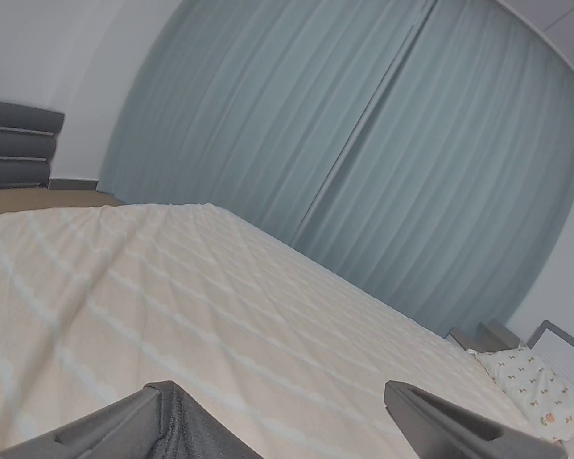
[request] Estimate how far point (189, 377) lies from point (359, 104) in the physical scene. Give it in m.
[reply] 1.52 m.
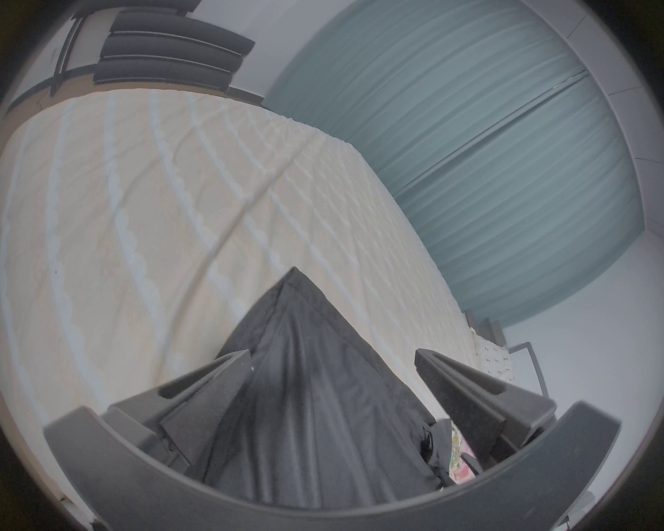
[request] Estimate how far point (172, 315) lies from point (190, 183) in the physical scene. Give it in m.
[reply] 0.16 m.
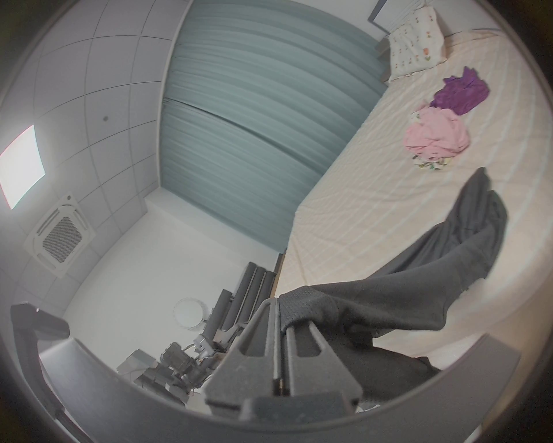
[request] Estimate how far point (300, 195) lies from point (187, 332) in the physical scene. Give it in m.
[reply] 2.63 m.
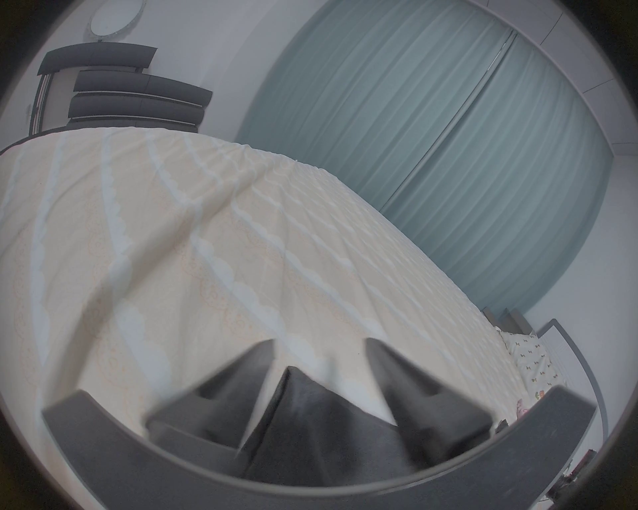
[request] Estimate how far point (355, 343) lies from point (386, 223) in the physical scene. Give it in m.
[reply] 0.77 m.
